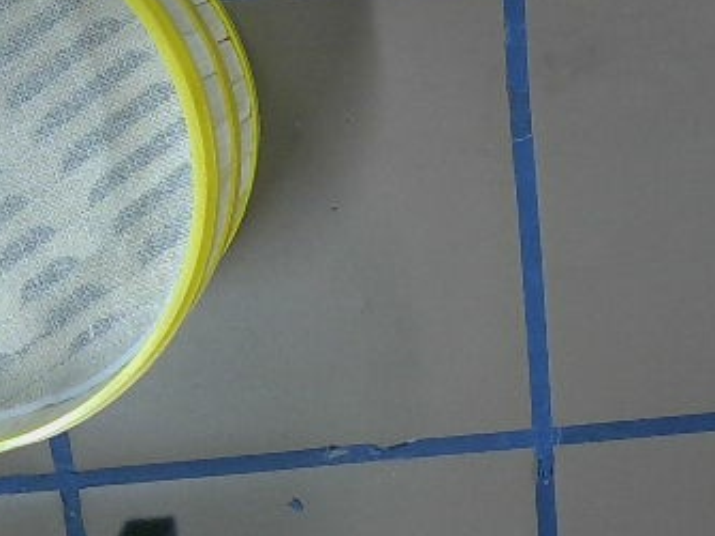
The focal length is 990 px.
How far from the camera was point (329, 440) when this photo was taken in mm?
516

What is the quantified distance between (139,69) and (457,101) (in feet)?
0.509

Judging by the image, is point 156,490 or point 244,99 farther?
point 156,490

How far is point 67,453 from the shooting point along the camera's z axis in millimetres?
524

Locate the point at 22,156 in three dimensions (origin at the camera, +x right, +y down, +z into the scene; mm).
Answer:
(-130, -43, 390)

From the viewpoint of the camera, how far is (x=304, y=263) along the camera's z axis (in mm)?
489

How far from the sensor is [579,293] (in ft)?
1.598

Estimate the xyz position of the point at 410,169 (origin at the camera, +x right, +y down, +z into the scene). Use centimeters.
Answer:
(2.6, -4.7, 47.2)

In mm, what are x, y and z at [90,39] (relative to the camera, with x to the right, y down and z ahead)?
(-101, -87, 374)

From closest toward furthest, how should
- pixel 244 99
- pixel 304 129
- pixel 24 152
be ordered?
pixel 24 152
pixel 244 99
pixel 304 129

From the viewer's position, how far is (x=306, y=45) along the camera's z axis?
1.499ft

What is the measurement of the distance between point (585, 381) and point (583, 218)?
0.276 ft

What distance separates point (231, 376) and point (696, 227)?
0.790ft

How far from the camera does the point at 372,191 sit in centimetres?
47.6

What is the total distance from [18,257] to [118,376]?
6.6cm

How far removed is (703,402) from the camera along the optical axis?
1.645 feet

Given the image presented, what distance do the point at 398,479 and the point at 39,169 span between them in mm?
243

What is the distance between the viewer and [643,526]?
52.3cm

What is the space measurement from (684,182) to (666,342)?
0.082 metres

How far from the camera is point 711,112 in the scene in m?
0.456

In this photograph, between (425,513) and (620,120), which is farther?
(425,513)

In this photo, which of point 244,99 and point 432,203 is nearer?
point 244,99

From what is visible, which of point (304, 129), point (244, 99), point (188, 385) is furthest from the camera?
point (188, 385)
